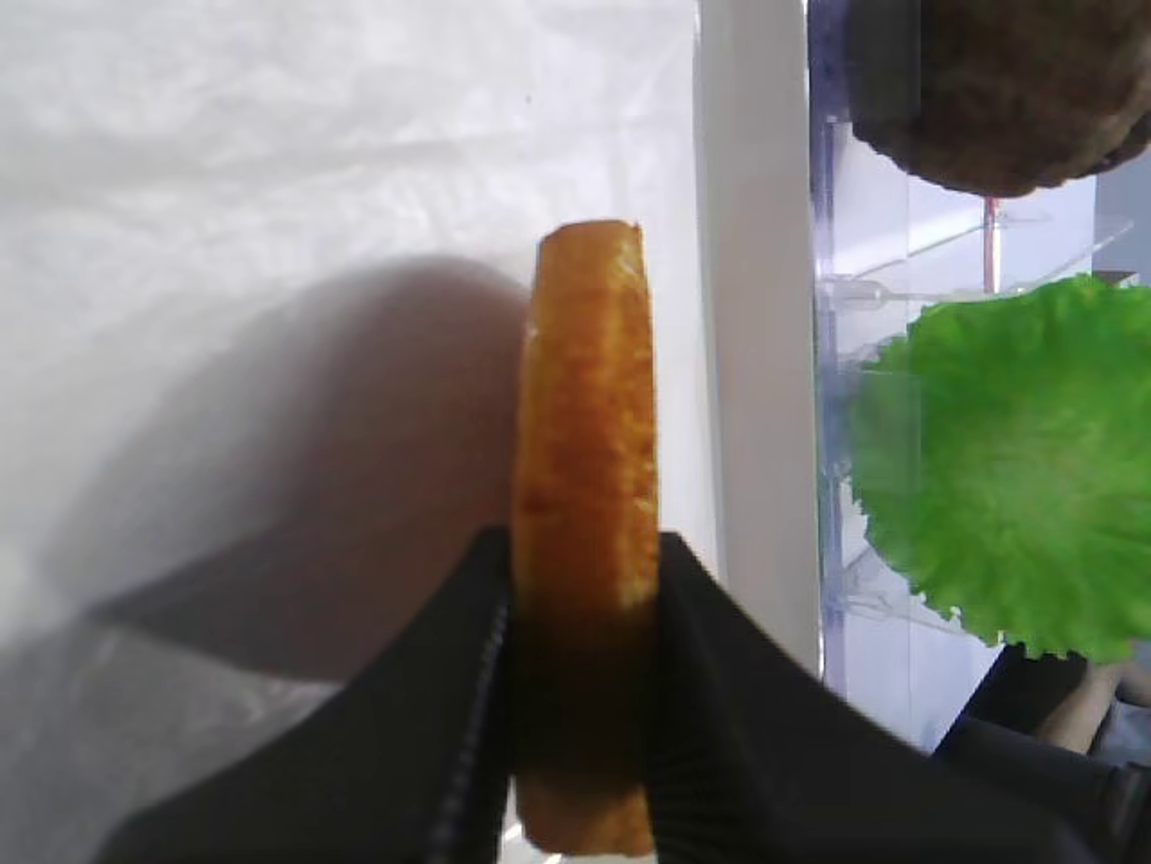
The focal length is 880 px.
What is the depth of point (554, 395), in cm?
10.3
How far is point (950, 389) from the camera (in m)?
0.280
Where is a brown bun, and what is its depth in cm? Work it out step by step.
Position in the image: (585, 517)
Opposite edges: (513, 538), (657, 538)
Size in pixels = 657 - 513 = 144 px
Physical size ~ 1.6 cm
Depth = focal length * physical size / size in pixels = 880 * 1.6 / 144 = 9.8 cm
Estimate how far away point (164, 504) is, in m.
0.128
